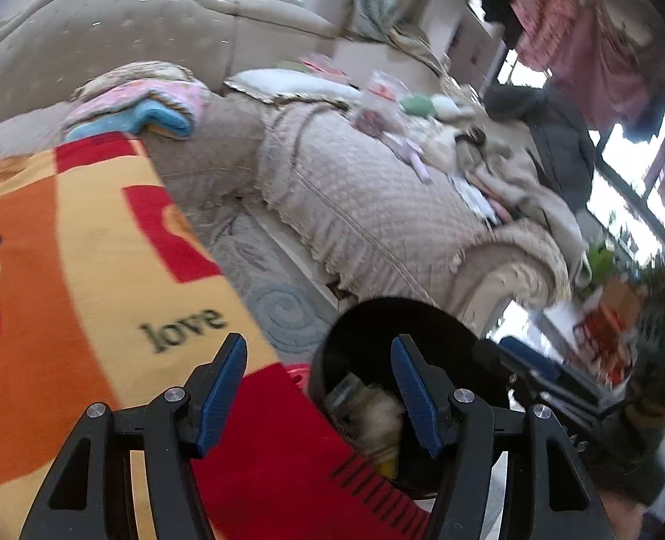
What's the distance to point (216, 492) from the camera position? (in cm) 10.3 cm
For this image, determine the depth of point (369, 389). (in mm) 324 mm
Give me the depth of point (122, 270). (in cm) 17.8 cm
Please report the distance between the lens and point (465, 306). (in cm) 65.7 cm
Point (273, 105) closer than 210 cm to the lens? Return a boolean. true
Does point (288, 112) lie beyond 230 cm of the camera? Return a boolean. false
